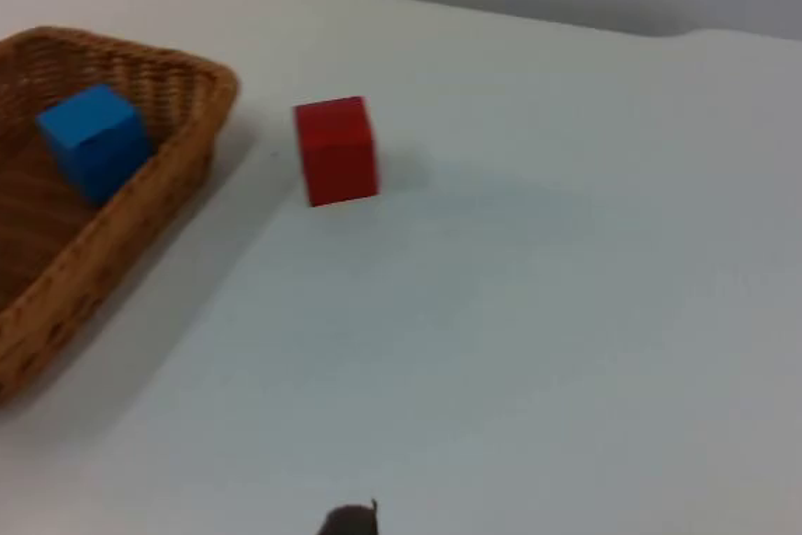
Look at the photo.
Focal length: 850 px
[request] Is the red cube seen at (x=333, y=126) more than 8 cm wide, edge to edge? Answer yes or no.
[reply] no
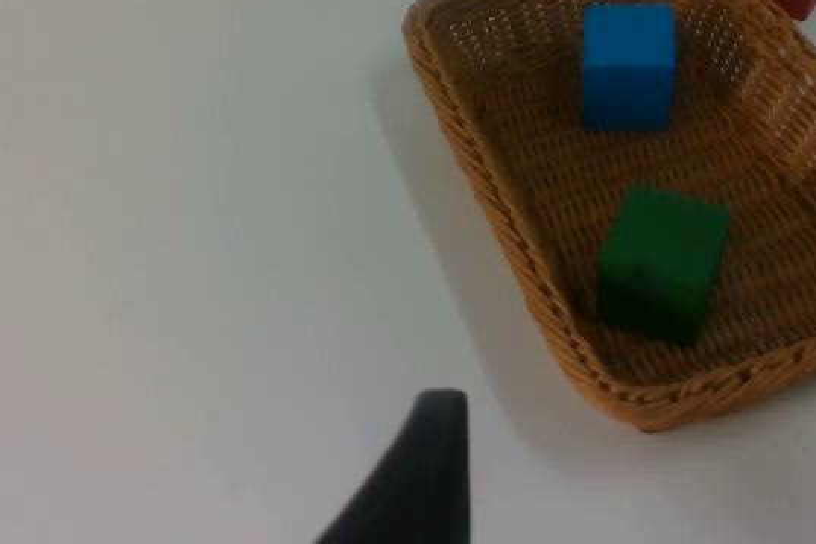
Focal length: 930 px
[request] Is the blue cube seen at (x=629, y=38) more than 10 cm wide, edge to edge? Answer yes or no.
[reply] no
